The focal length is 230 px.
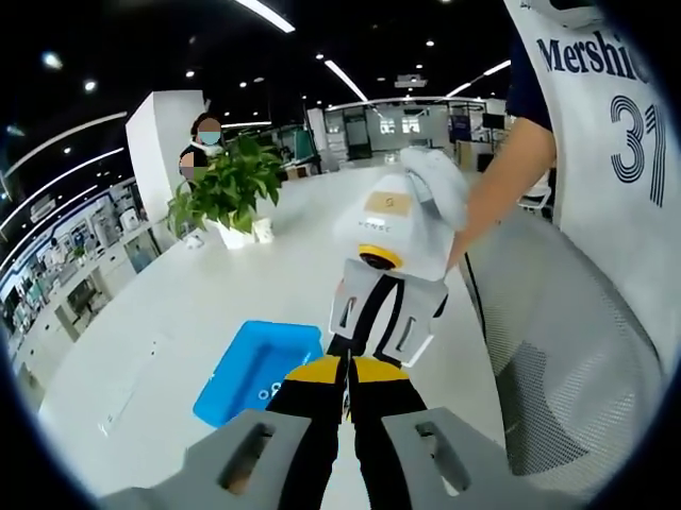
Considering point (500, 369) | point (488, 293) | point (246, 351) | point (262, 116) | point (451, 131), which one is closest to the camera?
point (500, 369)

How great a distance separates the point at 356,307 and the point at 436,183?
0.111 metres

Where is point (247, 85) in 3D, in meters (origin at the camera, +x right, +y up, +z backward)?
(-1.819, 3.209, -2.984)

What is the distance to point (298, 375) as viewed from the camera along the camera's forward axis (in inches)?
3.44

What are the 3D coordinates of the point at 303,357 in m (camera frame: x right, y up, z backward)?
(-0.058, -0.142, -0.294)

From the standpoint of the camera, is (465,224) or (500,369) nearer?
(465,224)

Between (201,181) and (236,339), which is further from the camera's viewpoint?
(201,181)

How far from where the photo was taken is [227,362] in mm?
245

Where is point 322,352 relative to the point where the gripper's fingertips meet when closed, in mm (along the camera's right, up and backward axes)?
(-35, -77, -185)

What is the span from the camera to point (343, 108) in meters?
4.882

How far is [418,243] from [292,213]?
2.895ft

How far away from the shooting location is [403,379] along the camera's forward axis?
85 mm

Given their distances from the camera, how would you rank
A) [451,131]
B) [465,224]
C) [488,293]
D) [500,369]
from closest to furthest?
[465,224] < [500,369] < [488,293] < [451,131]

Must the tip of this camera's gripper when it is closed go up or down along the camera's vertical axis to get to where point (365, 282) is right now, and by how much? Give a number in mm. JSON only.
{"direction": "up", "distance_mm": 39}

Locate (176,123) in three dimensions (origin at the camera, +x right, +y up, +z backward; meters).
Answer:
(-2.404, 1.906, -2.087)

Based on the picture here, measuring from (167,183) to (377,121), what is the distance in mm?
4915

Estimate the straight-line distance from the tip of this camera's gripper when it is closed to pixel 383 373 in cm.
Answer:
2.8

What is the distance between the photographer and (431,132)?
4.898 m

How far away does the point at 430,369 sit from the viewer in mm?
245

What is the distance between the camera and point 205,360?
29.9 centimetres

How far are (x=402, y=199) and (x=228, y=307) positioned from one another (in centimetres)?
43.6

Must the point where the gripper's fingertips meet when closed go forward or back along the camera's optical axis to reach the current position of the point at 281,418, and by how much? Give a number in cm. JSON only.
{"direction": "back", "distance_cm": 6.2}

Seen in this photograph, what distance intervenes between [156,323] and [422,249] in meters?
0.599

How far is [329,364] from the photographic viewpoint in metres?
0.104

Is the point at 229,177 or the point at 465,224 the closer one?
the point at 465,224

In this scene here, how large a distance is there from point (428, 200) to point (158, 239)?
3.862m

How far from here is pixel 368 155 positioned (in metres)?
5.409
